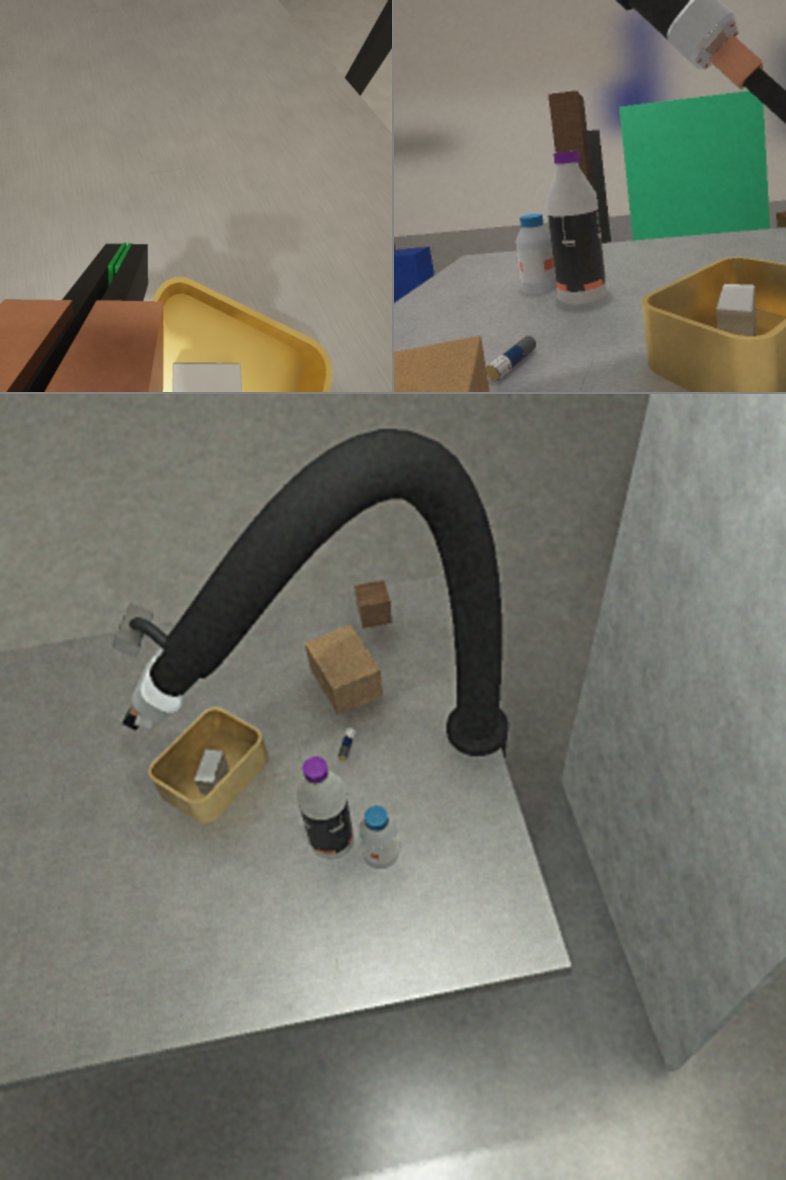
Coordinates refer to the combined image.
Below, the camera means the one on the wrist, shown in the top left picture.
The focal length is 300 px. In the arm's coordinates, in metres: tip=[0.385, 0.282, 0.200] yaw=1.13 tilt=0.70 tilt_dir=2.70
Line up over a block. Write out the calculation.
Block: at (206, 377)
Going straight down, the gripper lands at: (160, 315)
Gap right in the image ≈ 0.041 m
Gap up in the image ≈ -0.047 m
Image right, in the arm's axes = (cos(yaw), sin(yaw)) = (cos(1.13), sin(1.13)) = (0.427, 0.904)
Image up, in the arm's axes = (-sin(yaw), cos(yaw)) = (-0.904, 0.427)
Move = gap right · image right + gap up · image up = 0.041 · (0.427, 0.904) + (-0.047) · (-0.904, 0.427) = (0.060, 0.017) m
New position = tip + move = (0.385, 0.282) + (0.060, 0.017) = (0.445, 0.299) m
Distance to move = √(0.060² + 0.017²) = 0.062 m
Lined up already (within 0.02 m)? 0.062 ≥ 0.02, so no
